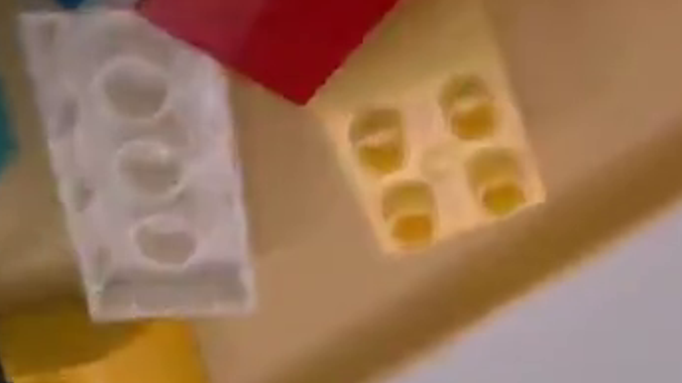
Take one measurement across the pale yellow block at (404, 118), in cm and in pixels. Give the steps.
Real size ≈ 3.3 cm
Edges: (333, 145), (506, 82)
Size in the image = √((506 − 333)² + (145 − 82)²) = 184 px
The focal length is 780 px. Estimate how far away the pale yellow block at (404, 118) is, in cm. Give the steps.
Depth = focal length × real size ÷ size in the image = 780 × 3.3 ÷ 184 = 14.0 cm
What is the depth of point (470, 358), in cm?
19.2
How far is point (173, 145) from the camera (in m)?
0.142
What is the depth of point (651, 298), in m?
0.187
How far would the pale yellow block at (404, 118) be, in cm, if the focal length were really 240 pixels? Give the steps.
Depth = focal length × real size ÷ size in the image = 240 × 3.3 ÷ 184 = 4.3 cm
